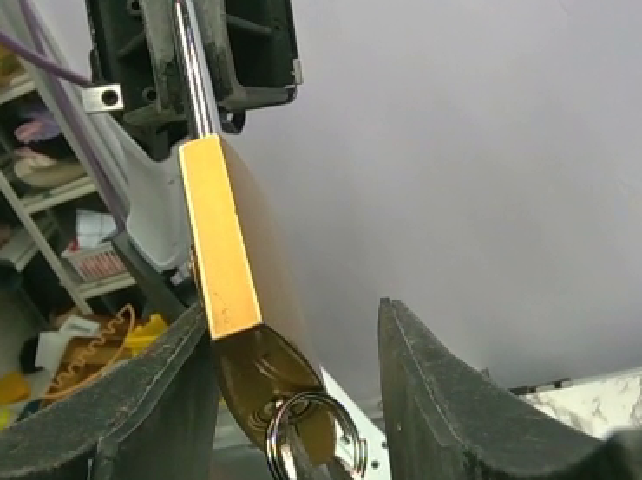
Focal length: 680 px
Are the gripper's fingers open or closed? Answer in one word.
Open

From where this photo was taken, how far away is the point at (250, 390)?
127 mm.

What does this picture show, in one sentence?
A brass padlock hangs by its shackle from a dark bracket, with a key and ring at its lower end, between two dark gripper fingers, with cluttered shelves behind on the left.

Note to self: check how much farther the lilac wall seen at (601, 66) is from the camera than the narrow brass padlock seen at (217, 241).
502 mm.

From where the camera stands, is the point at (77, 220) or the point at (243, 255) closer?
The point at (243, 255).

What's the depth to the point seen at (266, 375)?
125 mm.

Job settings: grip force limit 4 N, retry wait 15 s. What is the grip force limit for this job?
4 N

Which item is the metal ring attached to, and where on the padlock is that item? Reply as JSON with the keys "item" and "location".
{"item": "key", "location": "in the bottom of the padlock"}

